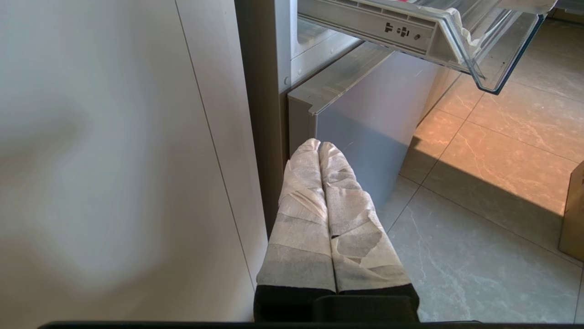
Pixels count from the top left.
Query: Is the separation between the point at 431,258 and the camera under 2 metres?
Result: Yep
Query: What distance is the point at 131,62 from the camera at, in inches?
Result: 9.7 inches
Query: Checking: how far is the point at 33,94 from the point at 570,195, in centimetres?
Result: 165.5 centimetres
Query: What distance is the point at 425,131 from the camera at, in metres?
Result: 1.509 metres
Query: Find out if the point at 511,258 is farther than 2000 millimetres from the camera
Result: Nope
